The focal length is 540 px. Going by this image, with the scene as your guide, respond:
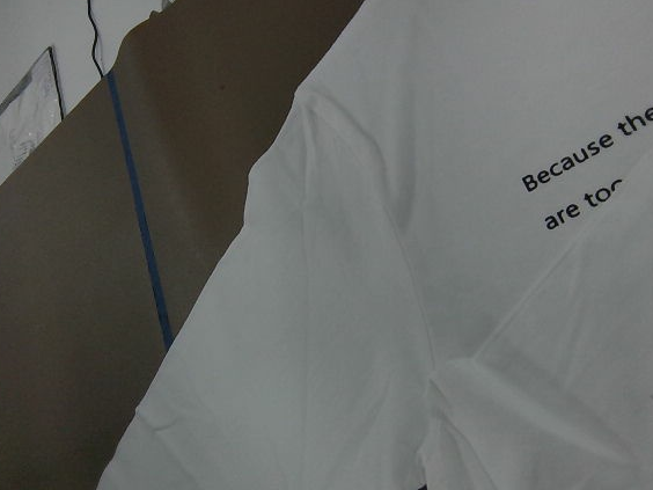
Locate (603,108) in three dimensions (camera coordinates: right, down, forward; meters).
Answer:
(0.137, -0.068, 0.262)

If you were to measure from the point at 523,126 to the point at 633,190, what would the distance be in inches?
2.55

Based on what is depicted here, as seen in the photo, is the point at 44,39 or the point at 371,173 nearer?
the point at 371,173

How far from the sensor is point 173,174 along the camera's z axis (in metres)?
0.447

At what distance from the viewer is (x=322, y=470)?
12.73 inches

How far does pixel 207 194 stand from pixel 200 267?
5.7 cm

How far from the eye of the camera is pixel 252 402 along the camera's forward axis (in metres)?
0.362

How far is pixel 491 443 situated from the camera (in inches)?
10.53

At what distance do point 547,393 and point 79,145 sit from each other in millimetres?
481

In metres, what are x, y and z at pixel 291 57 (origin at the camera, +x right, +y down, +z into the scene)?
(-0.026, -0.136, 0.389)

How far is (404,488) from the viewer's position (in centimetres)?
29.1

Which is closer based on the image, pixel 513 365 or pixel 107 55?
pixel 513 365

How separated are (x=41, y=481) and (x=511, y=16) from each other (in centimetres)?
53.7

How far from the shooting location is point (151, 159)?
466 millimetres

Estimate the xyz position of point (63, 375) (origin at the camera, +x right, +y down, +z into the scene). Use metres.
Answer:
(-0.242, 0.121, 0.496)

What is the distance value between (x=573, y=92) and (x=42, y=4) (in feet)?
2.896

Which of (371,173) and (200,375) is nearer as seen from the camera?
(371,173)

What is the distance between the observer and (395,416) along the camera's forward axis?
0.986ft

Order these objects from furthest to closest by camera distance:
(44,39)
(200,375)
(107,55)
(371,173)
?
(44,39) → (107,55) → (200,375) → (371,173)

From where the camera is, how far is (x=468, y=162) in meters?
0.299

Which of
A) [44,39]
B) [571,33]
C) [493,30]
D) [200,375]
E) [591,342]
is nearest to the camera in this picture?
[591,342]

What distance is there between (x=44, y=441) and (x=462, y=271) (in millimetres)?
428

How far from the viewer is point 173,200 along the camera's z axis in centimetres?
44.2
